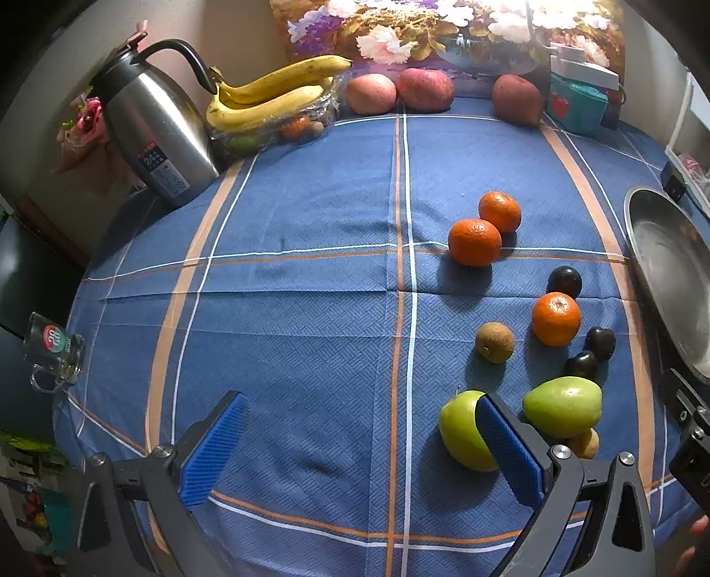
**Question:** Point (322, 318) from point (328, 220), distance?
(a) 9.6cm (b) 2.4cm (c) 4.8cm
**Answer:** (a)

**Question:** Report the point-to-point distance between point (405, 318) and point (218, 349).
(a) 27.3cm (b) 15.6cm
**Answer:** (b)

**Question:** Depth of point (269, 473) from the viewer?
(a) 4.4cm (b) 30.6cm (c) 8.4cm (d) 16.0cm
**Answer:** (d)

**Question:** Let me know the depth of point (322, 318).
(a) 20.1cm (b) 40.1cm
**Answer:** (a)

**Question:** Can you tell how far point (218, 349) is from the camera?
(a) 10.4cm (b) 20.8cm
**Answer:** (b)

